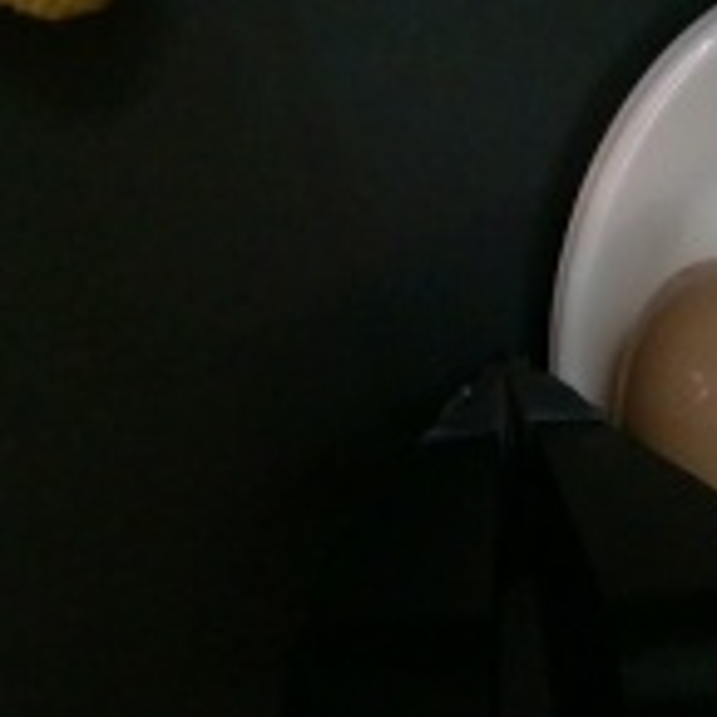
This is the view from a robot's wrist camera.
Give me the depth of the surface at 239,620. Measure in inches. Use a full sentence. In camera coordinates, the surface at 239,620 has a depth of 5.7 in.
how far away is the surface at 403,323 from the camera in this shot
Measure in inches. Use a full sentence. From the viewpoint of this photo, the surface at 403,323 is 5.3 in away.
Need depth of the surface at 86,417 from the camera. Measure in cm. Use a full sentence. The camera is separated from the surface at 86,417 by 13.7 cm.
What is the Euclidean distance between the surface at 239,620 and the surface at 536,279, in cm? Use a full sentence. Measured point to point, the surface at 239,620 and the surface at 536,279 are 6.9 cm apart.
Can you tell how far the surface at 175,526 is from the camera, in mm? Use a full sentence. The surface at 175,526 sits 141 mm from the camera.
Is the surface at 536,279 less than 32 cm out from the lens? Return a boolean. True
